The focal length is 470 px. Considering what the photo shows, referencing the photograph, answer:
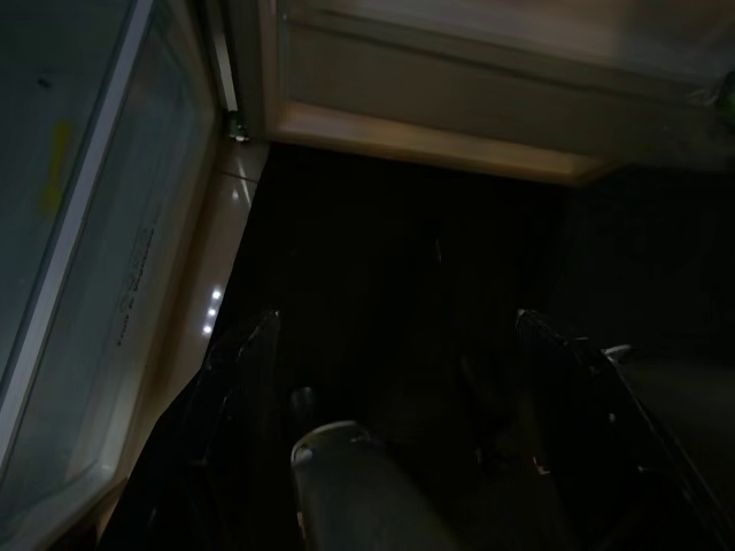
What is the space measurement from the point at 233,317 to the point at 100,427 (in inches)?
8.57

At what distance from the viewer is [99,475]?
0.50 m

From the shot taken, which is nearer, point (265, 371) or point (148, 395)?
point (265, 371)

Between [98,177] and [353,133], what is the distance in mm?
401

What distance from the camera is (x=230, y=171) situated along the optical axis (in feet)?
2.36

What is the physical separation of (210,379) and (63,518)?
1.530 feet

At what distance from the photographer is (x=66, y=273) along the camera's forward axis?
385mm

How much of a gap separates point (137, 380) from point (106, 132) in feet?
0.98

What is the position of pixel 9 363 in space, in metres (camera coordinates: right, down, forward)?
(-0.273, 0.068, 0.350)

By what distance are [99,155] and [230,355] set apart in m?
0.42

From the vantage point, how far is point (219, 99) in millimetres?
623

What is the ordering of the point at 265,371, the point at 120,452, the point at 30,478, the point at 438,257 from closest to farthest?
1. the point at 265,371
2. the point at 30,478
3. the point at 120,452
4. the point at 438,257

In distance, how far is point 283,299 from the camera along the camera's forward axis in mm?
683

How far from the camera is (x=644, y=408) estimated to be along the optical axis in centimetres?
7.4

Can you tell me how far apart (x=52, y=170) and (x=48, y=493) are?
28.6 cm

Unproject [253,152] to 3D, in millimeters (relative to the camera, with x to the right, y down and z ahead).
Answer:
(-186, -191, 736)

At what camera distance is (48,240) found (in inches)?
15.47

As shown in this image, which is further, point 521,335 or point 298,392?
point 298,392

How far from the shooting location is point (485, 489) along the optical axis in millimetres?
645

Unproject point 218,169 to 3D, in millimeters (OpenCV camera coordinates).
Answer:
(-236, -160, 722)

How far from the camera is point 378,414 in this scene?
659 mm

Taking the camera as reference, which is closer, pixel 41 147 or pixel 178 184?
pixel 41 147

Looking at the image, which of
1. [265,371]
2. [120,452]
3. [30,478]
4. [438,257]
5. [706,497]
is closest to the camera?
[706,497]
